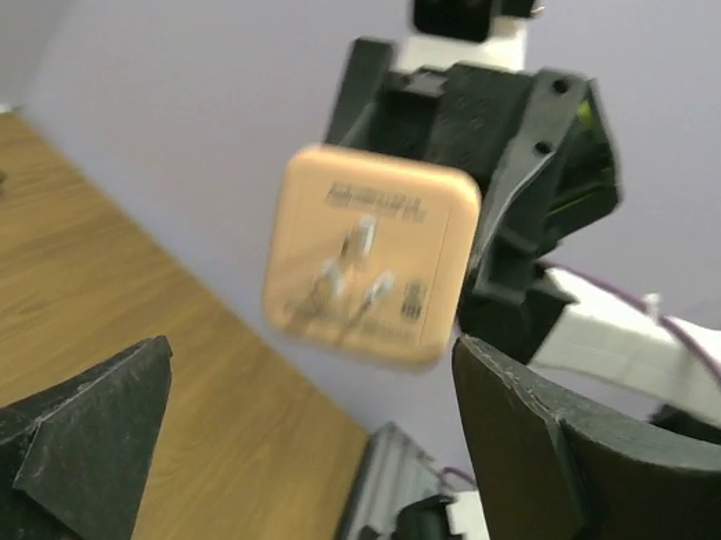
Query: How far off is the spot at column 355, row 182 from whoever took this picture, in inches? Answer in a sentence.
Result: From where the picture was taken, the spot at column 355, row 182 is about 6.1 in away.
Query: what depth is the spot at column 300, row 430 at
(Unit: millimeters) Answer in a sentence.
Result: The z-distance from the camera to the spot at column 300, row 430 is 691 mm.
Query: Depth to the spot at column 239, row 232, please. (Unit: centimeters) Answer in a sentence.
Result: The camera sees the spot at column 239, row 232 at a depth of 79.1 cm.
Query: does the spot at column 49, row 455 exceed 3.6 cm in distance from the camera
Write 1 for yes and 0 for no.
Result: 1
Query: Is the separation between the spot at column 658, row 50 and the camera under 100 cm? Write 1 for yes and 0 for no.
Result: 1
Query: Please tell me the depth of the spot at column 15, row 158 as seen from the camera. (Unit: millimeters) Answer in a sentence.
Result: Seen from the camera, the spot at column 15, row 158 lies at a depth of 696 mm.
